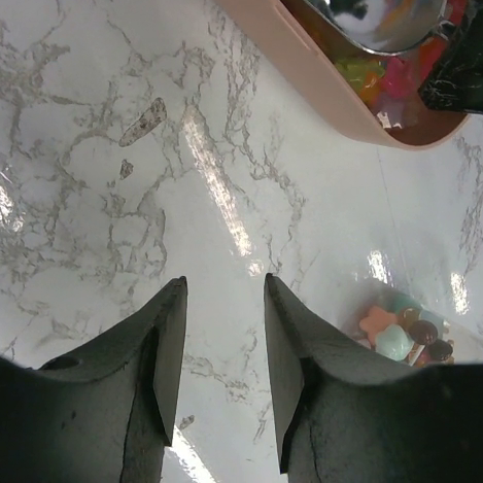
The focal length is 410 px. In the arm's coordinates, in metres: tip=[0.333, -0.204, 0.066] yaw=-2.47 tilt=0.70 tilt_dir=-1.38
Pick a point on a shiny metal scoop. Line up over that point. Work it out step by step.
Shiny metal scoop: at (385, 22)
Spot straight below the gripper: (184, 247)
Gap right in the image: about 0.077 m
Gap up in the image: about 0.098 m
Image right, in the arm's axes = (cos(yaw), sin(yaw)) = (cos(-2.47), sin(-2.47)) = (-0.783, -0.622)
Image up, in the arm's axes = (-sin(yaw), cos(yaw)) = (0.622, -0.783)
Move = gap right * image right + gap up * image up = 0.077 * (-0.783, -0.622) + 0.098 * (0.622, -0.783) = (0.001, -0.125) m
Target = tip + move = (0.333, -0.204) + (0.001, -0.125) = (0.334, -0.329) m
Length of the move = sqrt(0.001^2 + (-0.125)^2) = 0.125 m
Lined up to begin with (within 0.02 m)? 0.125 >= 0.02, so no
